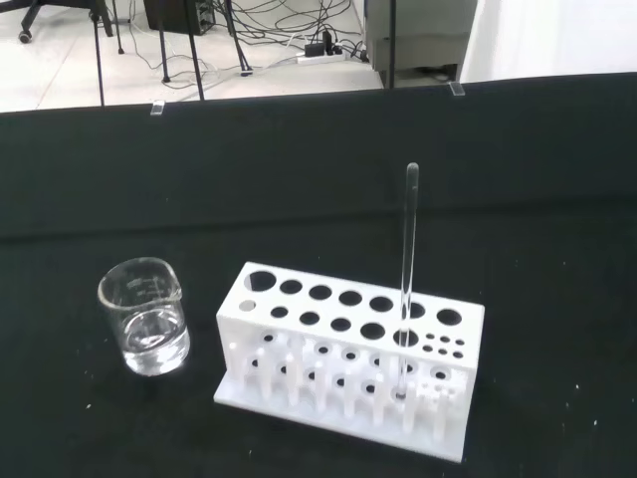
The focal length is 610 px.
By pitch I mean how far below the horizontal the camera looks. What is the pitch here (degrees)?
41°
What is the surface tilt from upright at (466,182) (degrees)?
90°
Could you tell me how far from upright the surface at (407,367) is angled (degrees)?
15°
